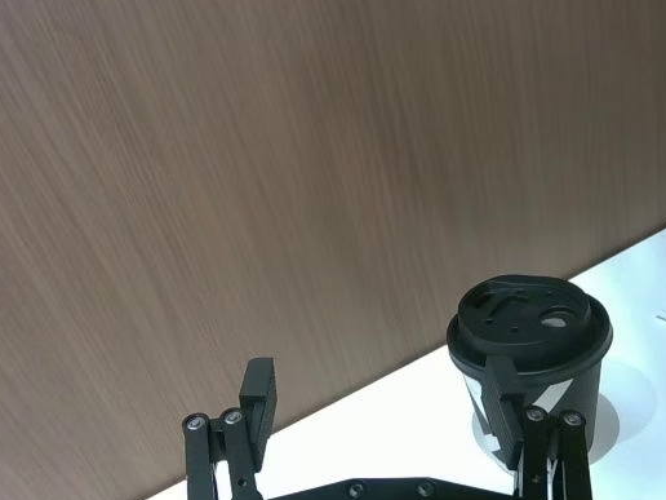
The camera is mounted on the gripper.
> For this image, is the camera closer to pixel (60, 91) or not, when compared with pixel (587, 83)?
Yes.
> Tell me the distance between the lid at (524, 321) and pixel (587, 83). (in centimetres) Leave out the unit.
27.9
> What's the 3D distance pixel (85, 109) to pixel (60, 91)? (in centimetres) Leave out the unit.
1.5
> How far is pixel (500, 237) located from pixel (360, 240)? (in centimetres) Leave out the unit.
13.9
